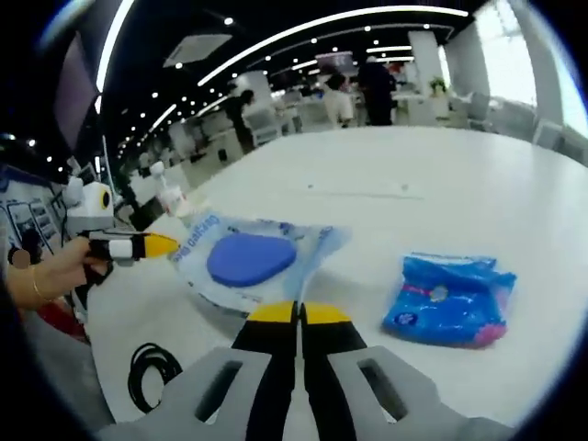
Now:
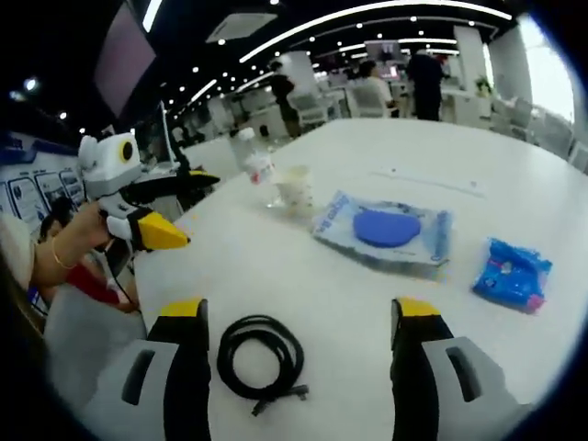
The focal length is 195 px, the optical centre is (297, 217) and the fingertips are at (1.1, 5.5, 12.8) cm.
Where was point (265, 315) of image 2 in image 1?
[157, 344]
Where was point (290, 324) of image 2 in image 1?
[174, 354]
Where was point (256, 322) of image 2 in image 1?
[151, 350]
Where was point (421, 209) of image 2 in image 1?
[304, 228]
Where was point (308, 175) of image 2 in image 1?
[204, 202]
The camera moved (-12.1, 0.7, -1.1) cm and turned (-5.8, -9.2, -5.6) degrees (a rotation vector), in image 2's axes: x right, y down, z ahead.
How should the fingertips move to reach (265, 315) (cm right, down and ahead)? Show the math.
In image 1: (157, 344)
Lens distortion: too large to triangulate
Depth ≈ 21.0 cm
Right of the camera ≈ -3.8 cm
Down from the camera ≈ 11.7 cm
Offset = (right, down, depth) − fingertips = (-3.8, 11.7, 21.0) − (1.1, 5.5, 12.8) = (-4.9, 6.2, 8.2) cm
If I closed now, would that point be between the fingertips? no
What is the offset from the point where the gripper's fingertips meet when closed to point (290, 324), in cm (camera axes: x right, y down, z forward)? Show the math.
In image 1: (174, 354)
Lens distortion: too large to triangulate
Depth ≈ 20.5 cm
Right of the camera ≈ -0.8 cm
Down from the camera ≈ 12.7 cm
Offset = (right, down, depth) − fingertips = (-0.8, 12.7, 20.5) − (1.1, 5.5, 12.8) = (-1.9, 7.2, 7.7) cm
If I closed now, would that point be between the fingertips? no
